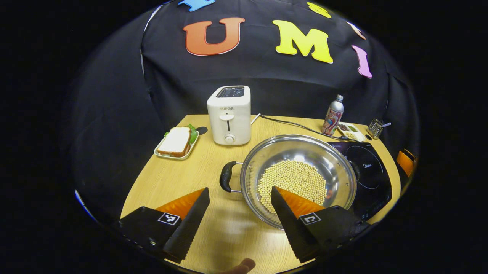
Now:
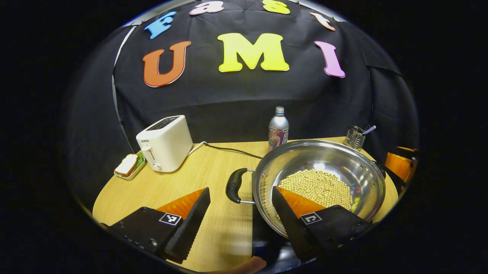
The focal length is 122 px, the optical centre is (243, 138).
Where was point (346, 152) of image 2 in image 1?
moved
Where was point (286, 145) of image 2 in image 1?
moved
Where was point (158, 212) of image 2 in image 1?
on the gripper
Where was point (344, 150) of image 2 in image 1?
moved
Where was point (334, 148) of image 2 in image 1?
moved
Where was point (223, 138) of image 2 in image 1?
hidden
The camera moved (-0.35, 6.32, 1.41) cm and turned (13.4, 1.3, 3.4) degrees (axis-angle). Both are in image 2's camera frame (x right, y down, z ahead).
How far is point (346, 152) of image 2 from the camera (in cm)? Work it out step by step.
Match in image 1: it moved, so can't triangulate
Estimated depth ≈ 22.2 cm
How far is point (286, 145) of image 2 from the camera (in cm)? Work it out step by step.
Match in image 1: it moved, so can't triangulate
Estimated depth ≈ 26.0 cm
